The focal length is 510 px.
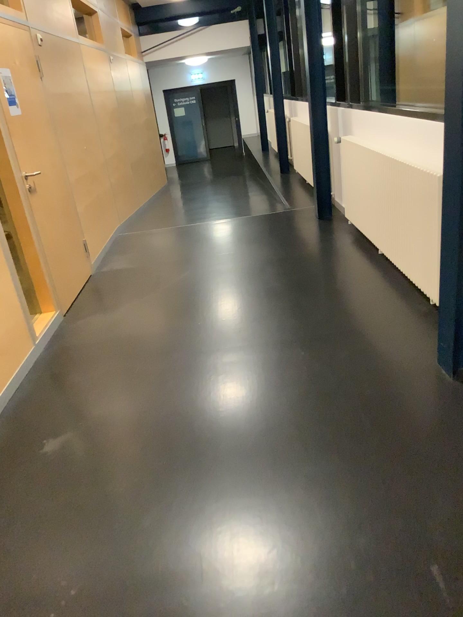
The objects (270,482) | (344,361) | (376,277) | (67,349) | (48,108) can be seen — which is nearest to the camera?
(270,482)

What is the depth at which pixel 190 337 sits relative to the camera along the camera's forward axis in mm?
3209

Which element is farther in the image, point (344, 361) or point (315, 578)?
point (344, 361)

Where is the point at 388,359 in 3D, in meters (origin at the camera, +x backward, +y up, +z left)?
(-2.64, -0.30, -0.82)

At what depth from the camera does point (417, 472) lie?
6.21 feet

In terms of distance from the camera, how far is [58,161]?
4.20 metres

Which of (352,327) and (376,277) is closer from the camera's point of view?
(352,327)

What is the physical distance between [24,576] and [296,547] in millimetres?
912

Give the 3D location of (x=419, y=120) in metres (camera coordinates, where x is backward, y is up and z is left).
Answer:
(-3.11, 1.10, -1.15)

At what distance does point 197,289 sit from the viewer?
13.0 ft

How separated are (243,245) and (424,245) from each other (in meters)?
2.20

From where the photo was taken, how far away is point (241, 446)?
85.8 inches

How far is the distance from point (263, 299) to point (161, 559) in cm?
215

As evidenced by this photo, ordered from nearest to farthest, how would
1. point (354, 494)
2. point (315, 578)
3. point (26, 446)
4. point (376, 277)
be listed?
1. point (315, 578)
2. point (354, 494)
3. point (26, 446)
4. point (376, 277)

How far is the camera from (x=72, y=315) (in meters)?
3.81

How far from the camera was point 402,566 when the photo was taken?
1.55 metres

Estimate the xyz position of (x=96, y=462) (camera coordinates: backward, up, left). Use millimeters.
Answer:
(-2201, -693, 576)

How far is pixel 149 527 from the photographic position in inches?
71.8

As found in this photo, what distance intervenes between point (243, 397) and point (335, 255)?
2064 millimetres

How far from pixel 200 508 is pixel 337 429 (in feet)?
2.24

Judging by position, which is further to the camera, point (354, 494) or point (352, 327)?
point (352, 327)

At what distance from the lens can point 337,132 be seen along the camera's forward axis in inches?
195

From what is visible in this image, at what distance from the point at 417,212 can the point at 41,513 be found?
2424mm
